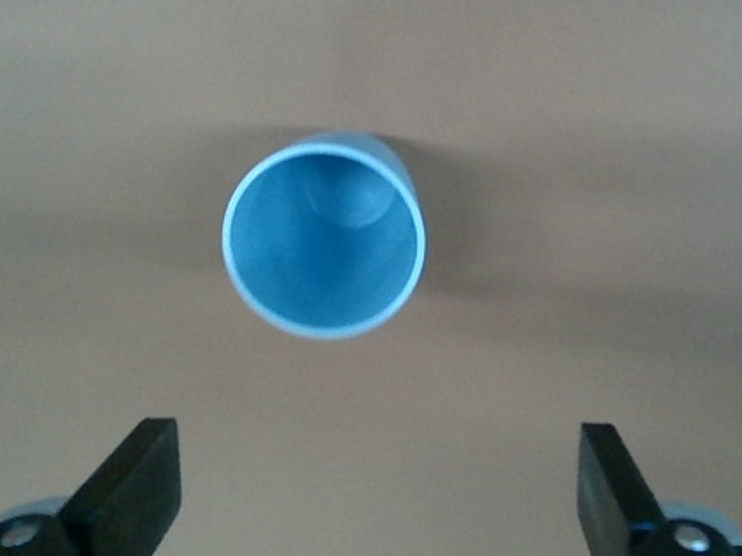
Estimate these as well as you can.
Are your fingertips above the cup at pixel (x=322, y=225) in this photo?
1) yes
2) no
2
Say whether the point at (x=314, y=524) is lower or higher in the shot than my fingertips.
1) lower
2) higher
1
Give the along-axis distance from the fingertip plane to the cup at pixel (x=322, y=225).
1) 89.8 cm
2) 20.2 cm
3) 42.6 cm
2
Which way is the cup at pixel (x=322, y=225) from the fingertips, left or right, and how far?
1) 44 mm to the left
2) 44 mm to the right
1
